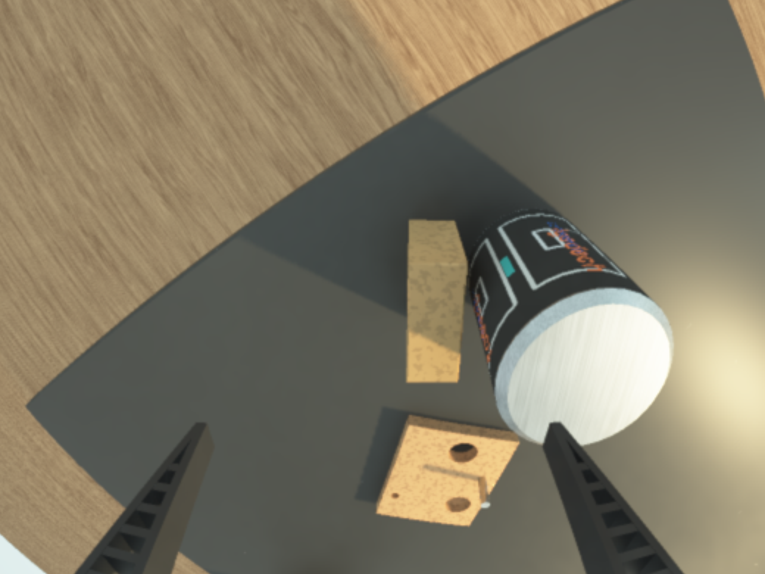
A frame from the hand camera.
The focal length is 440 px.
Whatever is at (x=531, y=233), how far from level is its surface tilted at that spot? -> about 90 degrees
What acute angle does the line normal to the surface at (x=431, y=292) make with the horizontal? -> about 90 degrees
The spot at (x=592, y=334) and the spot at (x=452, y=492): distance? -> about 231 millimeters
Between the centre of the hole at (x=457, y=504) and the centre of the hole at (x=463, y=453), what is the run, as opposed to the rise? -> about 64 millimeters
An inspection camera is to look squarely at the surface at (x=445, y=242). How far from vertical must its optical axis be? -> about 90 degrees
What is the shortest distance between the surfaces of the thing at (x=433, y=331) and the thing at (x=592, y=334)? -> about 8 millimeters
